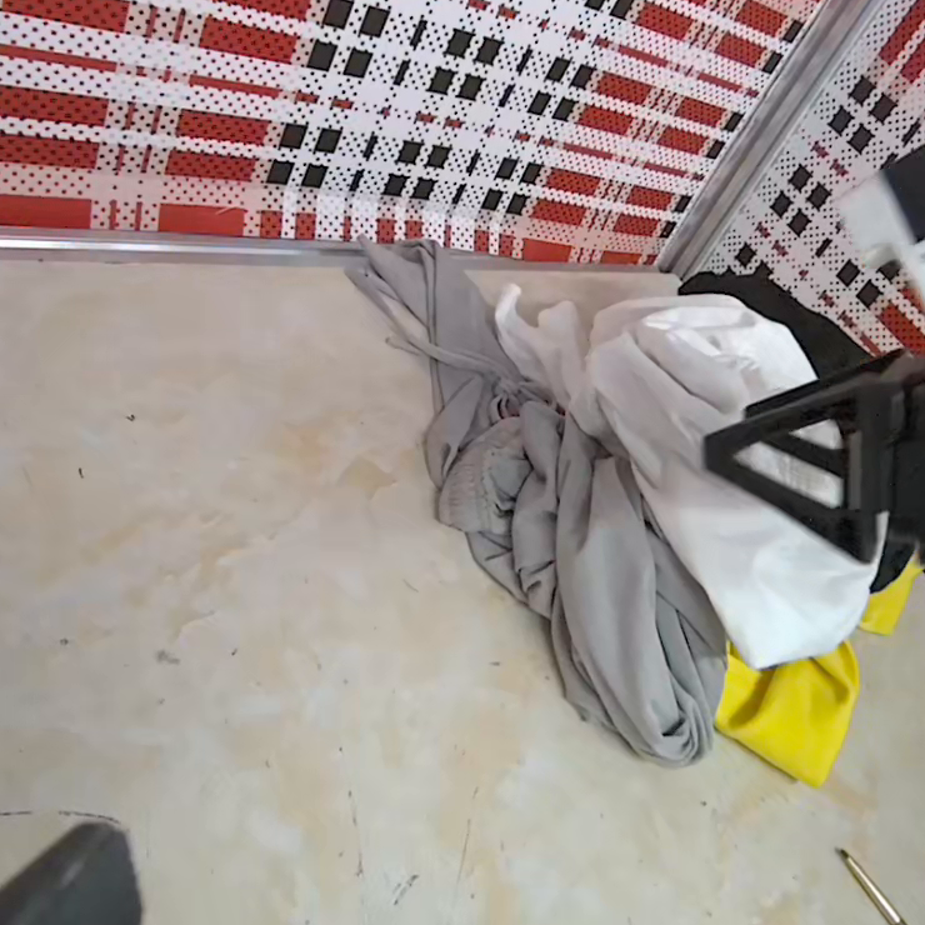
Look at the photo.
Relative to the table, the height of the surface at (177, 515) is 0.00 m.
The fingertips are 0.31 m off the table.
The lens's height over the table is 0.40 m.
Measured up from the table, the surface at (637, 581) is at 0.06 m.
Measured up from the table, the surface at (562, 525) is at 0.05 m.
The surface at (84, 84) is 0.08 m above the table.
